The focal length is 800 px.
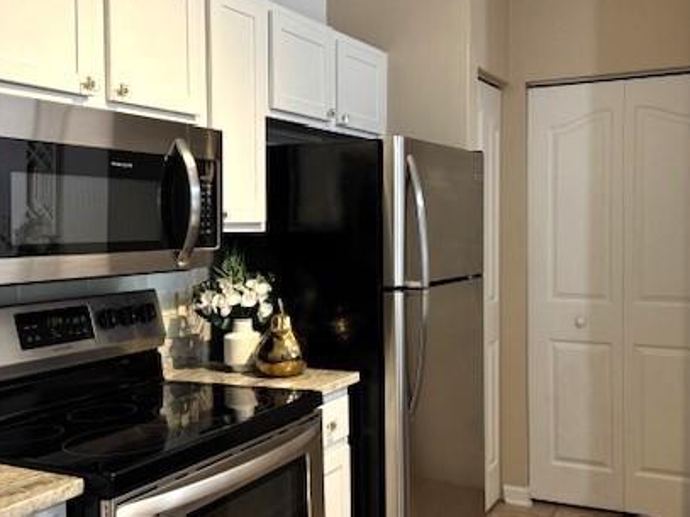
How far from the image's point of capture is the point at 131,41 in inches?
80.3

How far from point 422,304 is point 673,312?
144cm

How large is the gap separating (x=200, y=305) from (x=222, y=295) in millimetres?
83

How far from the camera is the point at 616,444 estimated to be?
11.8ft

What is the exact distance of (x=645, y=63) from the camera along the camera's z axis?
11.1ft

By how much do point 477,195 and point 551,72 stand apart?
3.11ft

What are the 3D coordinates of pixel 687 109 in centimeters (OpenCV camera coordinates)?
(148, -65, 335)

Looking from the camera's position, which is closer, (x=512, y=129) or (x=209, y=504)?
(x=209, y=504)

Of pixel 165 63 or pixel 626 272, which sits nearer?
pixel 165 63

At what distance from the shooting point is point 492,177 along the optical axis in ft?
12.1

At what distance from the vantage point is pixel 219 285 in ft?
8.34

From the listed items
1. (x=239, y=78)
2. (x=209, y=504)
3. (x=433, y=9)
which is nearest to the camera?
(x=209, y=504)

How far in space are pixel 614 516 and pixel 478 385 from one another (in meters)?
1.16

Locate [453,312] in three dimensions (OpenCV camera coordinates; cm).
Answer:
(38, 19, 281)

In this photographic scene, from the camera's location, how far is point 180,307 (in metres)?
2.67

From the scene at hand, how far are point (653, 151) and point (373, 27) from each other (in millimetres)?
1335

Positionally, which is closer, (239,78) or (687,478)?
(239,78)

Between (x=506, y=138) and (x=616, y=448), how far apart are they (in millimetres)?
1521

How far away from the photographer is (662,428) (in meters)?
3.48

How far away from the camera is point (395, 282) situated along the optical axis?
2.49 meters

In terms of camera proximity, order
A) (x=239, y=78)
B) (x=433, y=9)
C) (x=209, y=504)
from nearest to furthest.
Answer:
(x=209, y=504) → (x=239, y=78) → (x=433, y=9)

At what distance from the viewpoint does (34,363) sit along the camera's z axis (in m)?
2.10

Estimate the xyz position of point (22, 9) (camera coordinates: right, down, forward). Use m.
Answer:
(-0.68, -0.53, 1.77)
